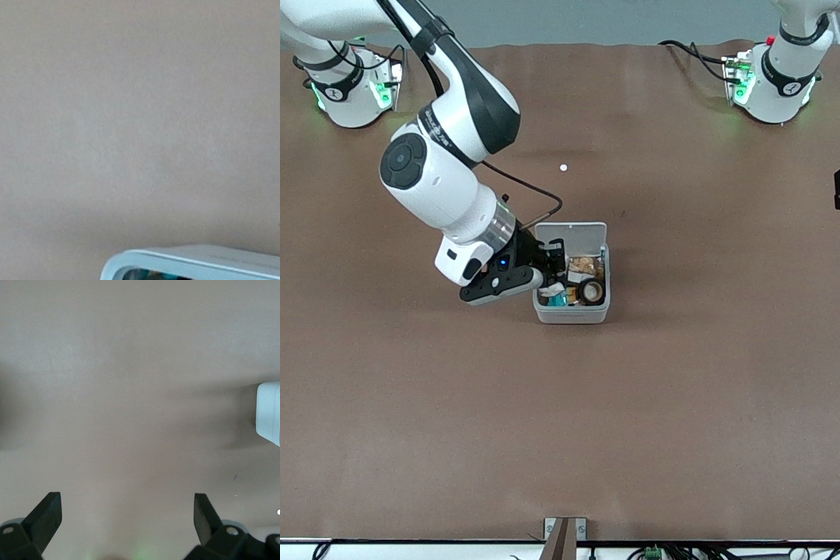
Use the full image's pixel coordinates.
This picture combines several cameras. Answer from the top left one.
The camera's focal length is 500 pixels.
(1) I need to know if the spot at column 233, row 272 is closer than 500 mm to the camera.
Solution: yes
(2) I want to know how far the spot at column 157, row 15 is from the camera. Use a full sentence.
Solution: Measured from the camera, the spot at column 157, row 15 is 439 mm away.
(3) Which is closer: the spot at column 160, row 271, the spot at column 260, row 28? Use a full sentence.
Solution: In the comparison between the spot at column 160, row 271 and the spot at column 260, row 28, the closer to the camera is the spot at column 160, row 271.
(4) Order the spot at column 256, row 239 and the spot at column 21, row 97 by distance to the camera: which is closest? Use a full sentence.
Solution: Of the spot at column 256, row 239 and the spot at column 21, row 97, the shallower in depth is the spot at column 256, row 239.
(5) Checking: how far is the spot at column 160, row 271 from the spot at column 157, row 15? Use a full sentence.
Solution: distance from the spot at column 160, row 271 to the spot at column 157, row 15 is roughly 241 mm
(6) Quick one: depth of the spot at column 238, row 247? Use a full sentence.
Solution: The distance from the camera to the spot at column 238, row 247 is 376 mm.
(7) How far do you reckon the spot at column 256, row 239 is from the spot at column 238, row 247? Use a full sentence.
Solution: A straight line from the spot at column 256, row 239 to the spot at column 238, row 247 would be 16 mm long.
